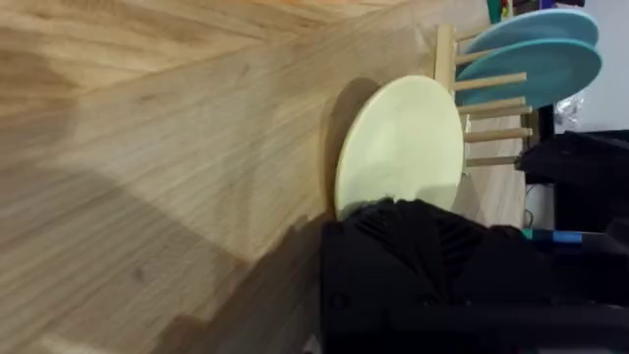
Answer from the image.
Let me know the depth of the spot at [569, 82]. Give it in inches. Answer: approx. 12.3 in
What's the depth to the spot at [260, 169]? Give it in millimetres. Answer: approx. 141 mm
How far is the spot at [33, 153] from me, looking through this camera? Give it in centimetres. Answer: approx. 8.1 cm
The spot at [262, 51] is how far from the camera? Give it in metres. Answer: approx. 0.142 m
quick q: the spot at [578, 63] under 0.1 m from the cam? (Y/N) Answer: N
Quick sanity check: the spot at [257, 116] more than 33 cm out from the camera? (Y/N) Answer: N
